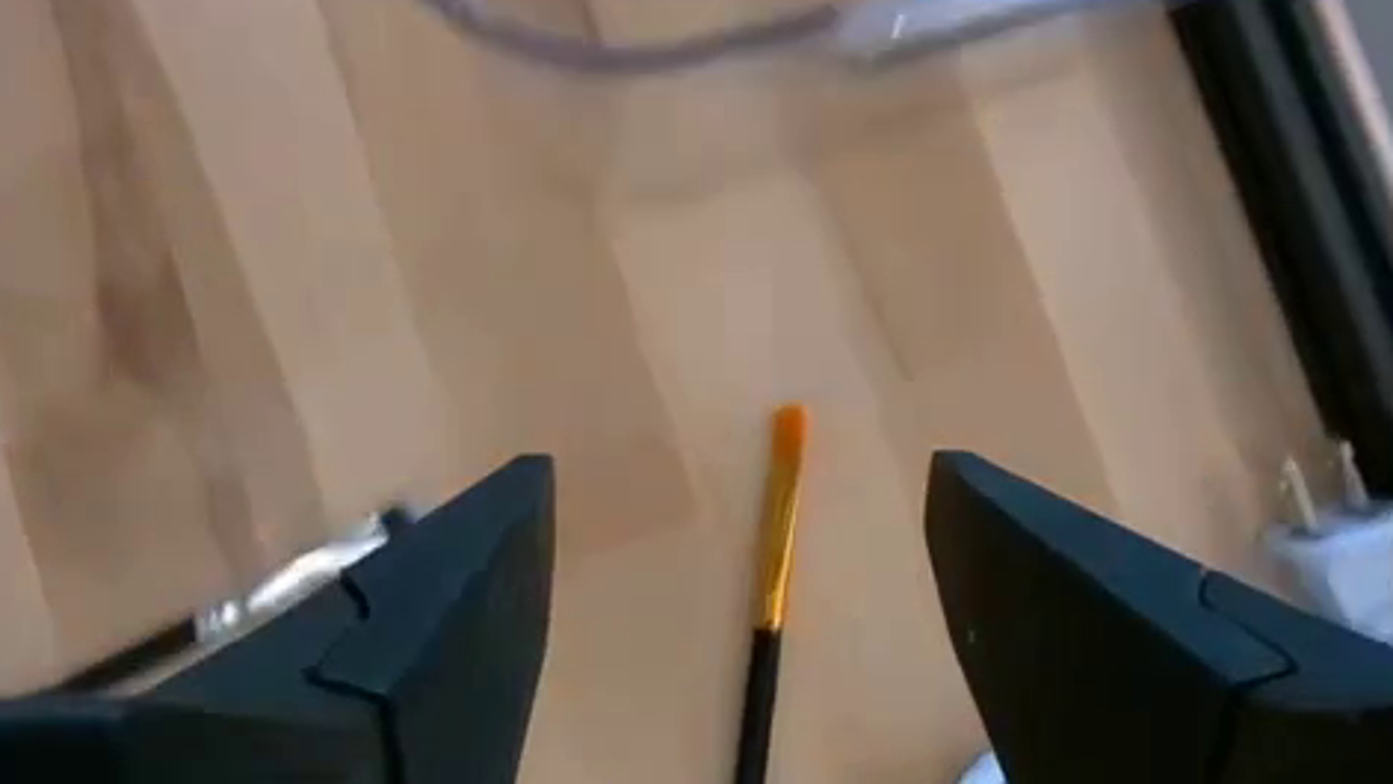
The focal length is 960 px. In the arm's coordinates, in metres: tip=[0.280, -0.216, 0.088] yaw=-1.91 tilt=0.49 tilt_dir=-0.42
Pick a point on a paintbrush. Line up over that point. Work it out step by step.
Paintbrush: pixel (767, 613)
Going straight down, the gripper lands at: (698, 484)
Error right in the image ≈ 0.014 m
Error up in the image ≈ -0.028 m
Image right, in the arm's axes = (cos(yaw), sin(yaw)) = (cos(-1.91), sin(-1.91)) = (-0.333, -0.943)
Image up, in the arm's axes = (-sin(yaw), cos(yaw)) = (0.943, -0.333)
Move = error right * image right + error up * image up = 0.014 * (-0.333, -0.943) + (-0.028) * (0.943, -0.333) = (-0.031, -0.004) m
New position = tip + move = (0.280, -0.216) + (-0.031, -0.004) = (0.249, -0.220) m
Length of the move = sqrt((-0.031)^2 + (-0.004)^2) = 0.031 m
Lined up to begin with (within 0.02 m)? 0.031 >= 0.02, so no
